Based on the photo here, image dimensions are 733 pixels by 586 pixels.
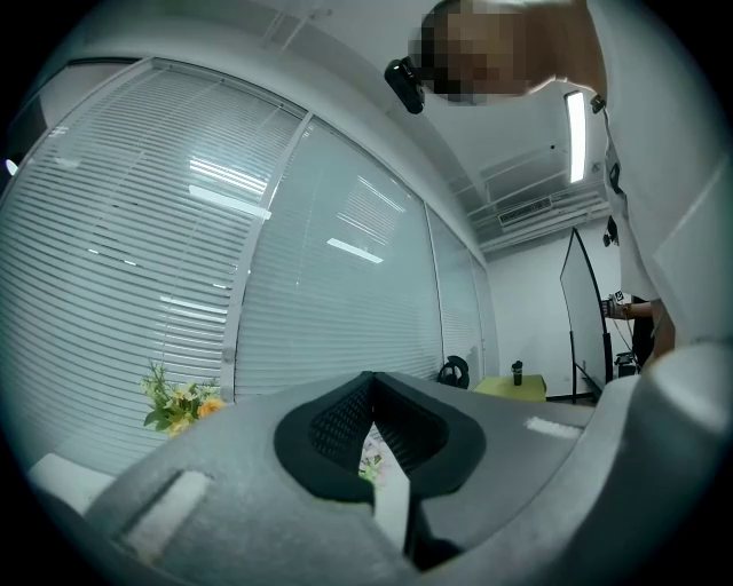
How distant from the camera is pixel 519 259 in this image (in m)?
2.460

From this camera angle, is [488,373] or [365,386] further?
[488,373]

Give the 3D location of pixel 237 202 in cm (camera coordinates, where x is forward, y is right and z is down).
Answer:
(42.2, -40.1, -27.7)

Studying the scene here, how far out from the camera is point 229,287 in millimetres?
378

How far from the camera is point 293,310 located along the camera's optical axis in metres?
0.493

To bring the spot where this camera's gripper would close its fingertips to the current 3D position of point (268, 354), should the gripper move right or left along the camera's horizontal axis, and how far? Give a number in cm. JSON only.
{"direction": "left", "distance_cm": 27.8}

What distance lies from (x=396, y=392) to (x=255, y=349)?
0.452 m

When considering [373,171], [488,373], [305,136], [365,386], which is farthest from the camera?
[488,373]

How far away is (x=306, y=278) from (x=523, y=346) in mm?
3171

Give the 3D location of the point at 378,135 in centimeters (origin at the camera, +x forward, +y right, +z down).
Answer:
(113.3, 8.5, -128.8)

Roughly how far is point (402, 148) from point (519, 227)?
215.7cm

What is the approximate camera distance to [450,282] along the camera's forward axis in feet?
4.366

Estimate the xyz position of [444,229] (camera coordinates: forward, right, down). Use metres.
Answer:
(1.569, 0.758, -0.617)

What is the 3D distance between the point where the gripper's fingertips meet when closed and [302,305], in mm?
458

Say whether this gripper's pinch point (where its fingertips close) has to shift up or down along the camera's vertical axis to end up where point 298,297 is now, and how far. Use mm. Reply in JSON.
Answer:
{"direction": "up", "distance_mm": 37}

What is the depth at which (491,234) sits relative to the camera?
2674 mm

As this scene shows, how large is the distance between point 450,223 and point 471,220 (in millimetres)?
1535

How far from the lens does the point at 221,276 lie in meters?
0.369

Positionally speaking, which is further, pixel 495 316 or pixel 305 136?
pixel 495 316

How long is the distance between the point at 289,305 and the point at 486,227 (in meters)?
3.564

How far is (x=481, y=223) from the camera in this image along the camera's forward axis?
8.920 ft

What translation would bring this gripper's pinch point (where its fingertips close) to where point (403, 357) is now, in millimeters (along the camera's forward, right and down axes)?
(653, 157, 253)

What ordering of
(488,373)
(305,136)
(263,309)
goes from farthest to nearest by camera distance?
(488,373)
(305,136)
(263,309)

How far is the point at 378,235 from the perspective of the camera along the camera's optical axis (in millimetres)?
840

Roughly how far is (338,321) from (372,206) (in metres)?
0.634

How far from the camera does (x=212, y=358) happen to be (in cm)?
31.2
